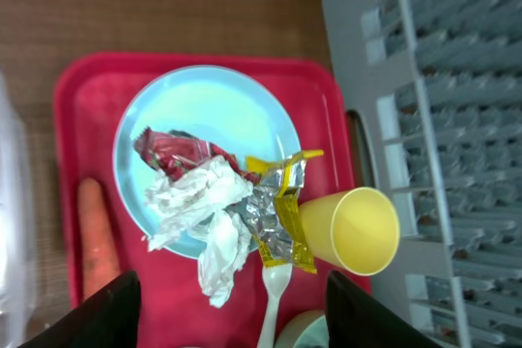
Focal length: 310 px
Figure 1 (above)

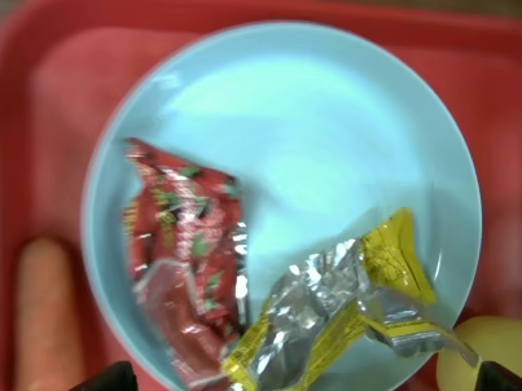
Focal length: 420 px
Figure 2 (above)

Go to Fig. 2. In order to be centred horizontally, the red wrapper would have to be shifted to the right.
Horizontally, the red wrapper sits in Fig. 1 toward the left.
